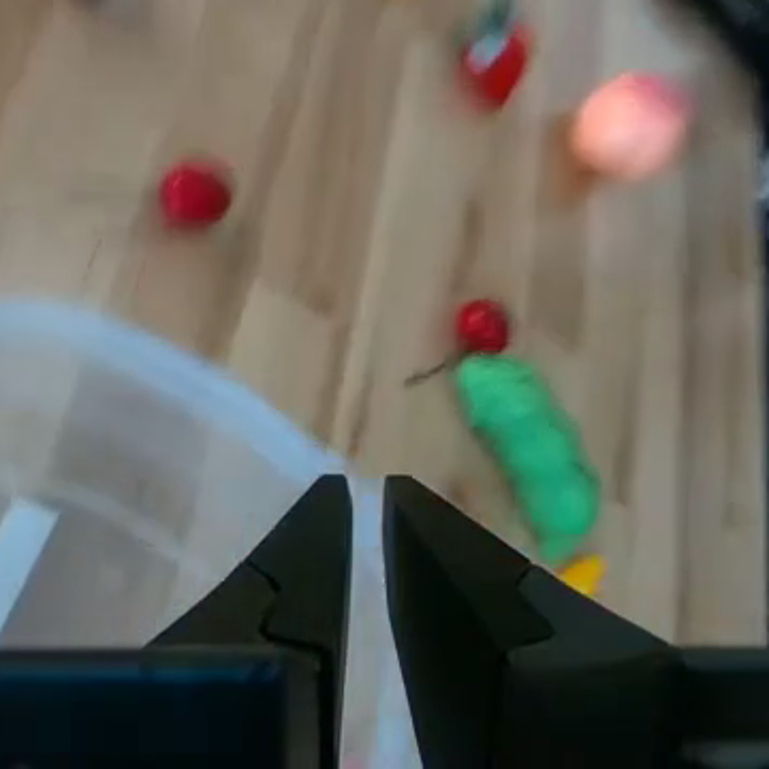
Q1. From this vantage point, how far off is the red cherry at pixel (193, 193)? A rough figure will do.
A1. About 8 in.

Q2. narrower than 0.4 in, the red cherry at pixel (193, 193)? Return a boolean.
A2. False

